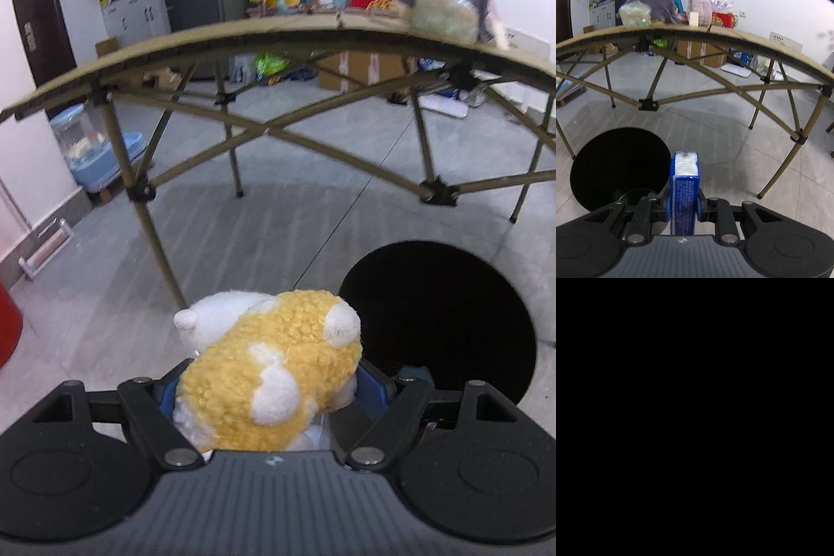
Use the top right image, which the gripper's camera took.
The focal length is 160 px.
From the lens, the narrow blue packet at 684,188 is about 10.9 centimetres away.
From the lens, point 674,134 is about 76.4 centimetres away.
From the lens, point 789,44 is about 148.4 centimetres away.
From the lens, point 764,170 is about 66.5 centimetres away.
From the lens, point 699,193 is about 11.4 centimetres away.
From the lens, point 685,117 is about 86.9 centimetres away.
